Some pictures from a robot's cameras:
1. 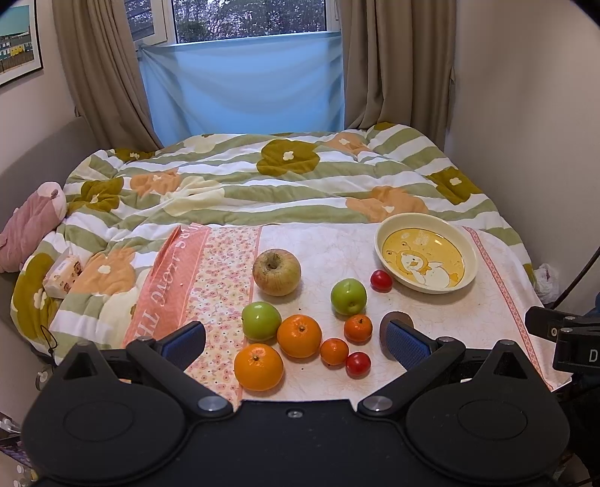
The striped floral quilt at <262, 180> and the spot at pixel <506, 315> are 91.0 centimetres apart.
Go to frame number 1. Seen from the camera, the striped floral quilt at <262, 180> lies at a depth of 102.9 centimetres.
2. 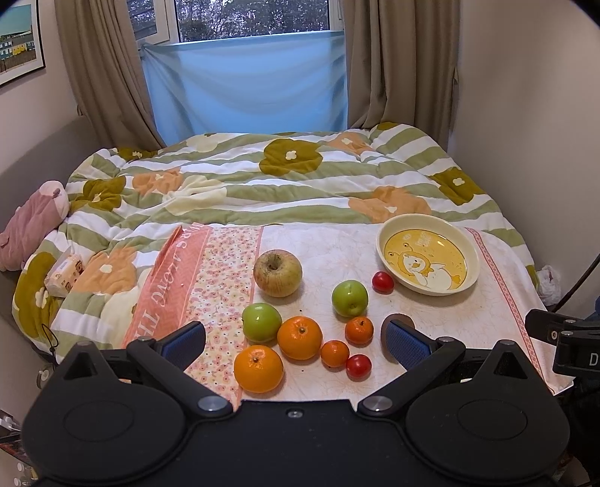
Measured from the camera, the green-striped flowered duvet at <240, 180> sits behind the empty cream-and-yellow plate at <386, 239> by 54.4 centimetres.
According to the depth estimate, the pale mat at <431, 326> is 38.1 centimetres from the camera.
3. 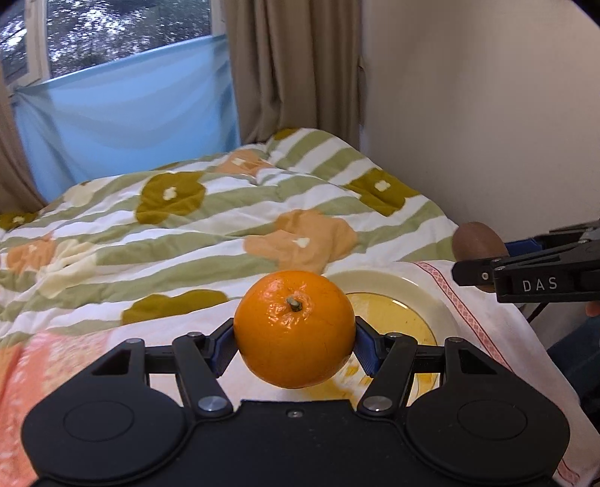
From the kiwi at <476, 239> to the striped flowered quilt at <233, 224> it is 65.1 centimetres.
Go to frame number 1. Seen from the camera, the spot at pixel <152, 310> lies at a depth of 37.9 centimetres.
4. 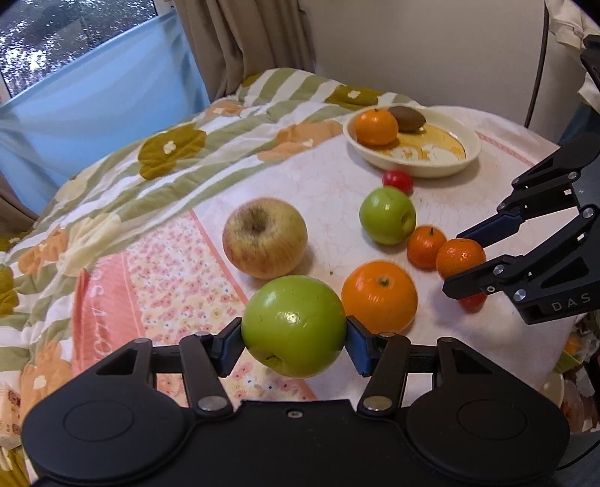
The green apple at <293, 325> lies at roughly 12.2 centimetres from the camera.
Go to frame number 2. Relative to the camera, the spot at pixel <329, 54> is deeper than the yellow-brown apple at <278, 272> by 83.7 centimetres.
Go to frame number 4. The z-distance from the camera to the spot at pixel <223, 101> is 110.2 centimetres.
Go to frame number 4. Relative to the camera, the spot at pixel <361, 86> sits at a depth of 117.6 centimetres.
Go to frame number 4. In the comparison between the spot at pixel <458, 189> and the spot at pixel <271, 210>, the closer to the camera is the spot at pixel <271, 210>.
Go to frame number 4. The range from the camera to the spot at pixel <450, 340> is 9.4 centimetres.
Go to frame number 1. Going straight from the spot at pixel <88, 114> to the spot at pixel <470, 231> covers 189.6 centimetres.
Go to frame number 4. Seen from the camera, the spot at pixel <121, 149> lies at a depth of 87.3 centimetres.
